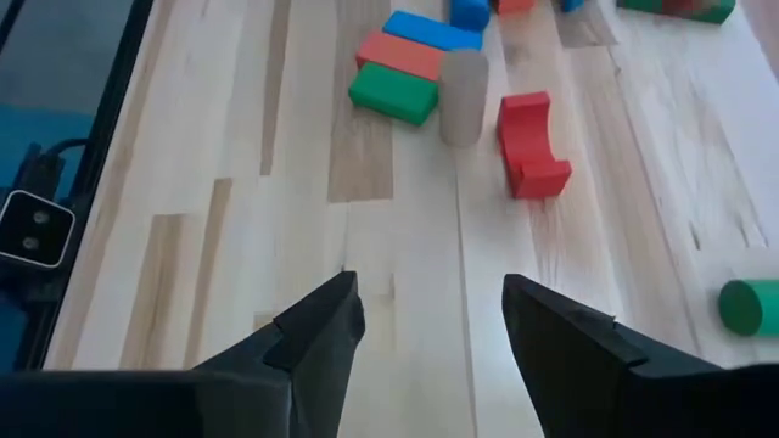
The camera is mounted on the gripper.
Question: Suppose a haze effect is added that grows stronger toward the top of the picture; which of the wood cylinder at [464, 78] or the lime cylinder at [747, 296] looks hazier?
Answer: The wood cylinder

Question: Trimming the picture from its left side, which would disappear sooner: the lime cylinder at [747, 296] or the wood cylinder at [464, 78]?
Answer: The wood cylinder

Question: If this photo were mirrored horizontally, would the lime cylinder at [747, 296] appear to the right or left of the wood cylinder at [464, 78]?
Answer: Left

